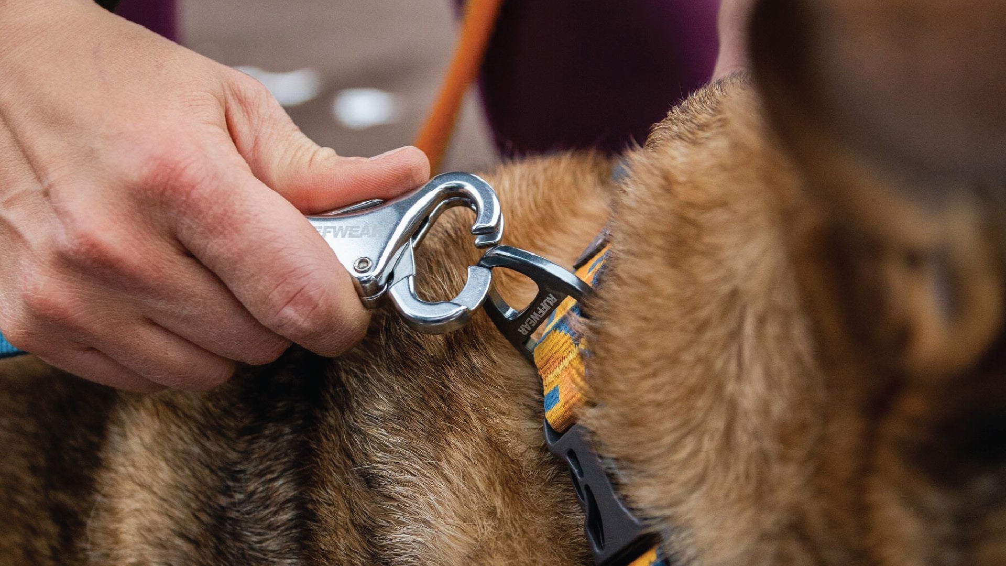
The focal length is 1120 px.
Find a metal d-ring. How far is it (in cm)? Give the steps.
Position in the image: (541, 302)
Edges: (517, 349), (539, 256)
Size in the image = sqrt((539 - 517)**2 + (349 - 256)**2) = 96 px
Physical size ~ 2.4 cm
Distance = focal length * physical size / size in the image = 1120 * 2.4 / 96 = 28.0 cm
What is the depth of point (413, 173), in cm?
30.2
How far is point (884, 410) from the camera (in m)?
0.221
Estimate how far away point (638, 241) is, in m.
0.264
